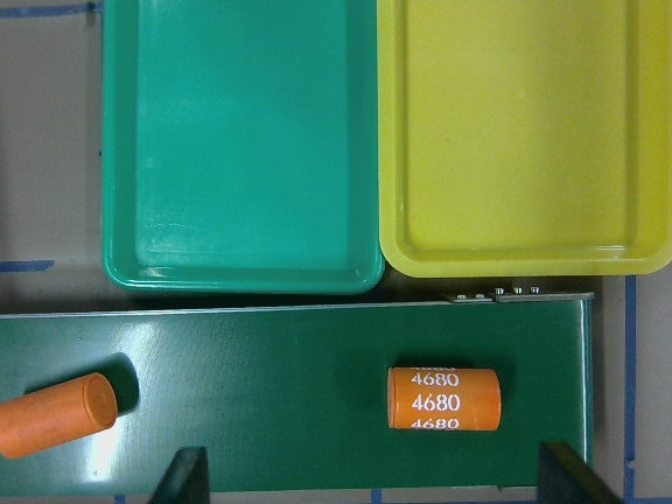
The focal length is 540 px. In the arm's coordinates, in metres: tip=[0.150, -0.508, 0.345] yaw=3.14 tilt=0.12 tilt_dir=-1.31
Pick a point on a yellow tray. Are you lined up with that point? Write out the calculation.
Yellow tray: at (532, 95)
Going straight down, the gripper lands at: (356, 341)
Offset right in the picture ≈ 0.167 m
Offset up in the picture ≈ 0.217 m
Picture right, in the arm's axes = (cos(yaw), sin(yaw)) = (cos(3.14), sin(3.14)) = (-1.000, 0.002)
Picture up, in the arm's axes = (-sin(yaw), cos(yaw)) = (-0.002, -1.000)
Move = offset right × picture right + offset up × picture up = 0.167 × (-1.000, 0.002) + 0.217 × (-0.002, -1.000) = (-0.167, -0.217) m
New position = tip + move = (0.150, -0.508) + (-0.167, -0.217) = (-0.017, -0.725) m
Length of the move = √((-0.167)² + (-0.217)²) = 0.274 m
Lined up (within 0.02 m)? 0.274 ≥ 0.02, so no
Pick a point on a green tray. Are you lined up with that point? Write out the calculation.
Green tray: at (278, 389)
Going straight down, the gripper lands at: (356, 341)
Offset right in the picture ≈ -0.065 m
Offset up in the picture ≈ -0.037 m
Picture right, in the arm's axes = (cos(yaw), sin(yaw)) = (cos(3.14), sin(3.14)) = (-1.000, 0.002)
Picture up, in the arm's axes = (-sin(yaw), cos(yaw)) = (-0.002, -1.000)
Move = offset right × picture right + offset up × picture up = -0.065 × (-1.000, 0.002) + (-0.037) × (-0.002, -1.000) = (0.065, 0.037) m
New position = tip + move = (0.150, -0.508) + (0.065, 0.037) = (0.215, -0.471) m
Length of the move = √(0.065² + 0.037²) = 0.075 m
Lined up (within 0.02 m)? 0.075 ≥ 0.02, so no
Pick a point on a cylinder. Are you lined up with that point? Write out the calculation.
Cylinder: at (65, 412)
Going straight down, the gripper lands at: (356, 341)
Offset right in the picture ≈ -0.228 m
Offset up in the picture ≈ -0.048 m
Picture right, in the arm's axes = (cos(yaw), sin(yaw)) = (cos(3.14), sin(3.14)) = (-1.000, 0.002)
Picture up, in the arm's axes = (-sin(yaw), cos(yaw)) = (-0.002, -1.000)
Move = offset right × picture right + offset up × picture up = -0.228 × (-1.000, 0.002) + (-0.048) × (-0.002, -1.000) = (0.228, 0.048) m
New position = tip + move = (0.150, -0.508) + (0.228, 0.048) = (0.378, -0.460) m
Length of the move = √(0.228² + 0.048²) = 0.233 m
Lined up (within 0.02 m)? 0.233 ≥ 0.02, so no
